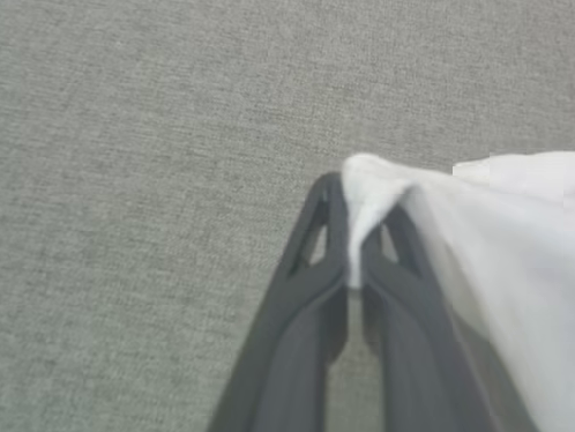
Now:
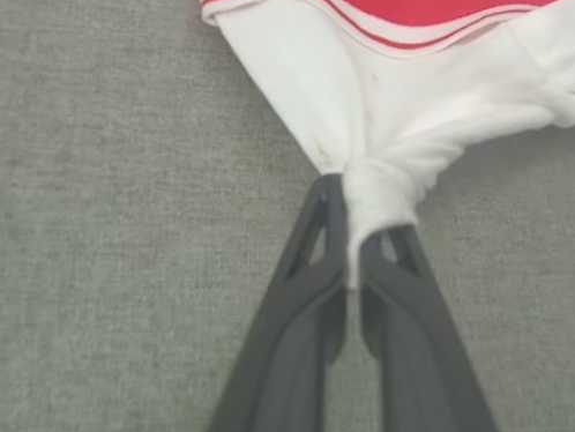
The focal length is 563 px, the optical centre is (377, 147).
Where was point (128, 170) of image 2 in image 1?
hidden
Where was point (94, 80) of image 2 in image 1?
[273, 218]
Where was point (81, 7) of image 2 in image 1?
[268, 138]
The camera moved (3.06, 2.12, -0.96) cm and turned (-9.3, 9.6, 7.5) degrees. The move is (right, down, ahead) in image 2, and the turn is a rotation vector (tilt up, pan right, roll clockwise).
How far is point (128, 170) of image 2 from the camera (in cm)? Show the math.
In image 1: hidden, so can't triangulate
Depth: about 16.6 cm
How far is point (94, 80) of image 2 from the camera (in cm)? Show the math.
In image 1: (273, 218)
Lens distortion: small
With the camera's turn undone = (273, 218) rotated by (9.3, -9.6, -7.5) degrees = (178, 147)
Disparity in x = 178 - 94 = 84 px
Pixels from centre = 178 - 377 = -199 px
Depth = (focal length * move right - pixels from centre * move ahead) / disparity = (563 * 3.06 - (-199) * (-0.96)) / 84 = (1722.78 - 191.04) / 84 = 1531.74 / 84 = 18.2 cm
